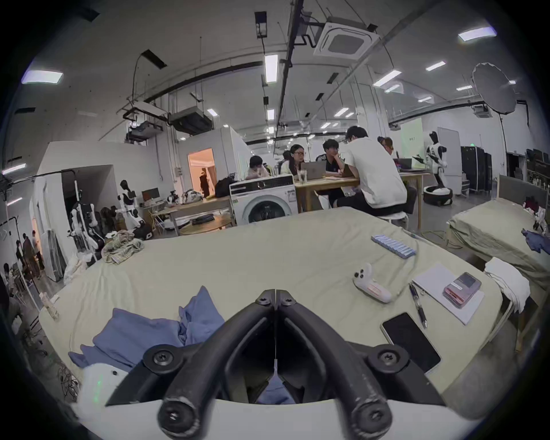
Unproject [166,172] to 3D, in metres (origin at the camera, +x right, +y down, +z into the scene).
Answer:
(-4.176, -1.835, 5.178)

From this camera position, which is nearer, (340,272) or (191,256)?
(340,272)

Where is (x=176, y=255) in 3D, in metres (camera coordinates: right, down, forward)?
(-0.519, 0.185, 0.750)

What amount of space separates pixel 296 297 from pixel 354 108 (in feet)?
26.83

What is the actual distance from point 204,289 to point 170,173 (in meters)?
6.40

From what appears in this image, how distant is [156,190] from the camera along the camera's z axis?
472.7 centimetres

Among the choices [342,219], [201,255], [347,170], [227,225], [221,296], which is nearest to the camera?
[221,296]

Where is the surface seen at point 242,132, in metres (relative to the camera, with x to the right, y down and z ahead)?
(-1.736, -4.708, 7.807)

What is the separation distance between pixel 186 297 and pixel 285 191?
119.5cm

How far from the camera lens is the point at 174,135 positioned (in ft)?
17.32

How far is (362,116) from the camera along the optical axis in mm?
5043

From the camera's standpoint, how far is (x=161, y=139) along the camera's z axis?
484.3cm

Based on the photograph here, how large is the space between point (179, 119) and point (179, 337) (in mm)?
5954

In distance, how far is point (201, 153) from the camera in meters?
5.92

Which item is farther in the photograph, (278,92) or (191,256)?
(278,92)

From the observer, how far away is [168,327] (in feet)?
0.97

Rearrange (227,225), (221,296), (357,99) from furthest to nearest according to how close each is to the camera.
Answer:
(357,99) > (227,225) > (221,296)

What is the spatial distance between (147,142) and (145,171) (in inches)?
56.26

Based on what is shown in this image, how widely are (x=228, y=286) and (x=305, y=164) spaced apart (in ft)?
5.29

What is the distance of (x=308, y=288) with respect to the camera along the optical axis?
1.322 feet

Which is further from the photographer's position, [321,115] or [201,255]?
[321,115]

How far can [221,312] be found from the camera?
1.166ft

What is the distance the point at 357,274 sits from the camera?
1.226 feet
